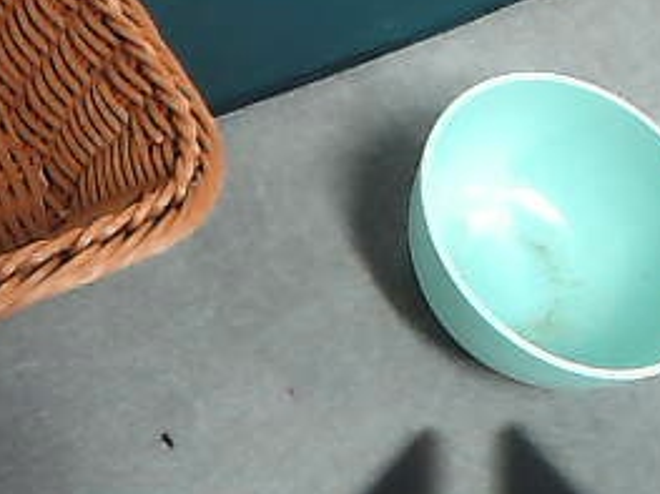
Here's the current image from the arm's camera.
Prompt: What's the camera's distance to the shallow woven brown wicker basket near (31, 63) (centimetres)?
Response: approx. 37.8 centimetres

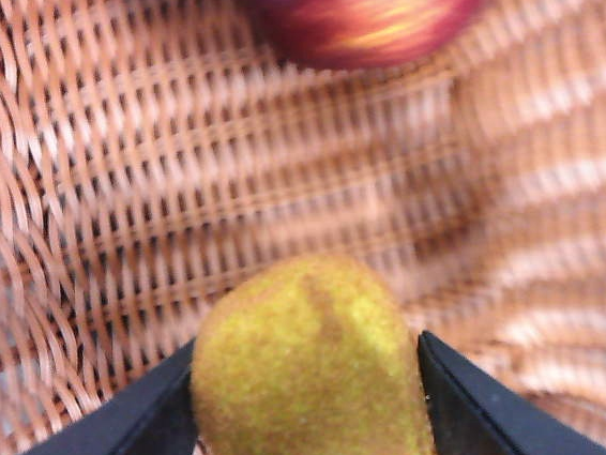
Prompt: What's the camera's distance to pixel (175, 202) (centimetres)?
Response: approx. 15.9 centimetres

